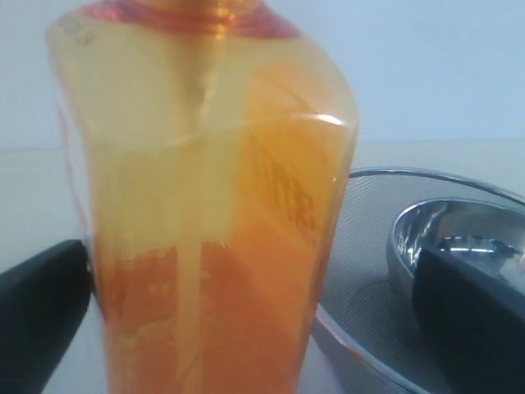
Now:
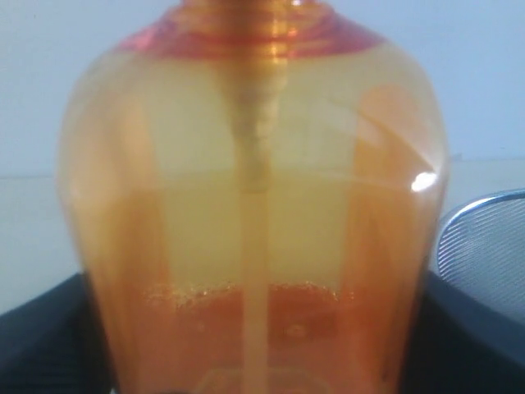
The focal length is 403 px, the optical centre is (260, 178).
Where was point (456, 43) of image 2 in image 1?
[319, 41]
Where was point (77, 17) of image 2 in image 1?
out of view
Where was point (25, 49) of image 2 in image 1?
out of view
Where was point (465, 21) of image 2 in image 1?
[326, 21]
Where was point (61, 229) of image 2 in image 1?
out of view
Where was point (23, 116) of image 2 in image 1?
out of view
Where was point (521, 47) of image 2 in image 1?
[372, 48]
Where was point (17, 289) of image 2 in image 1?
out of view
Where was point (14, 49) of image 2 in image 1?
out of view
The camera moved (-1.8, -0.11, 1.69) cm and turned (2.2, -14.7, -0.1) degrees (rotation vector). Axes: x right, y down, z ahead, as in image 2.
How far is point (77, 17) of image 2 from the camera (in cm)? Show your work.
Match in image 1: out of view, so can't triangulate
Depth by eye ≈ 42.2 cm
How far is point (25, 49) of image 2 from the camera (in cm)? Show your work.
Match in image 1: out of view, so can't triangulate
Depth by eye ≈ 44.2 cm
